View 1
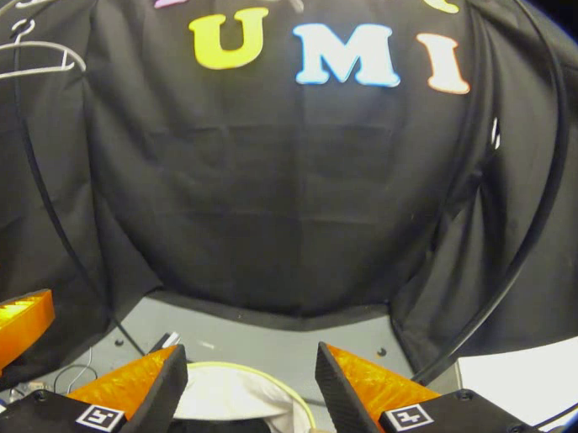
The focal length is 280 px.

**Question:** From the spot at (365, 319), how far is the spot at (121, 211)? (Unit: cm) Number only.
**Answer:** 116.1

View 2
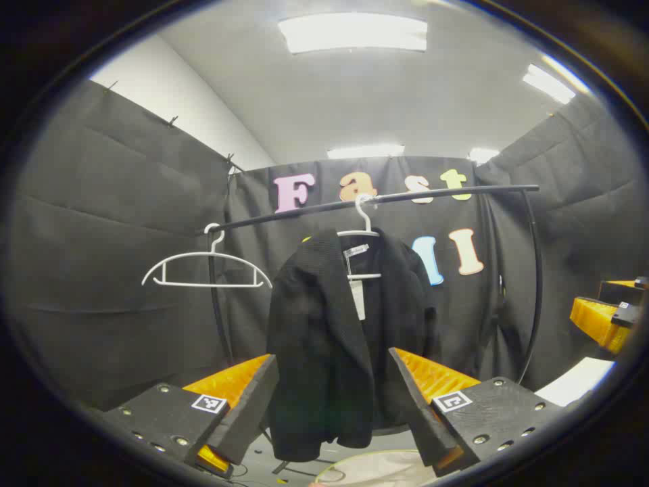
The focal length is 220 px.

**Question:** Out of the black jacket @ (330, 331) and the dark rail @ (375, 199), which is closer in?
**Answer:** black jacket

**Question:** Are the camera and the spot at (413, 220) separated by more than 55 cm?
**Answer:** yes

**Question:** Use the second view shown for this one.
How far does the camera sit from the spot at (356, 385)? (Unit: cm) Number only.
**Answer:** 26.9

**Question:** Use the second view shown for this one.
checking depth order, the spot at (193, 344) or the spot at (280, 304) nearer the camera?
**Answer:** spot at (280, 304)

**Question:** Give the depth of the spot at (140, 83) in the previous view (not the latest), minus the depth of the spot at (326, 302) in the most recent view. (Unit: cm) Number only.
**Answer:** 40.5

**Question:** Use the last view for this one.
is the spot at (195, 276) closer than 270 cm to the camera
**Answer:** yes

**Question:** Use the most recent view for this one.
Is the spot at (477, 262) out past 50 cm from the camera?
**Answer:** yes

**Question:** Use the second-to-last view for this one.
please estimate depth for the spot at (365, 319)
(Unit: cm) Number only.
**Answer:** 107.5

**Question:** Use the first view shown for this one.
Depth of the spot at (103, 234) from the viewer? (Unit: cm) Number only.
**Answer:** 91.8

